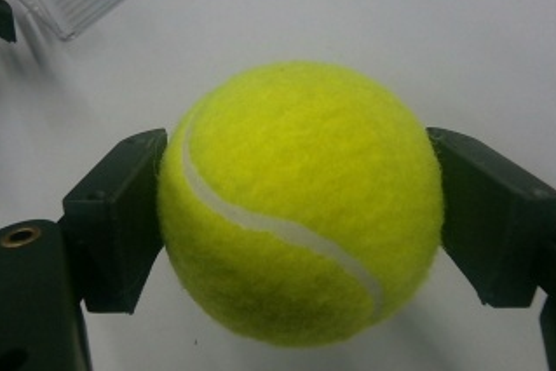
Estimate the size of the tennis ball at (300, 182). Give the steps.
Actual size ≈ 6.2 cm
Edge pixels: (300, 61), (300, 345)
Size in pixels = 345 − 61 = 284 px
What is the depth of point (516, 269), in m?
0.073
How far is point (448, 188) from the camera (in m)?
0.090
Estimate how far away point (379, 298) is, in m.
0.075
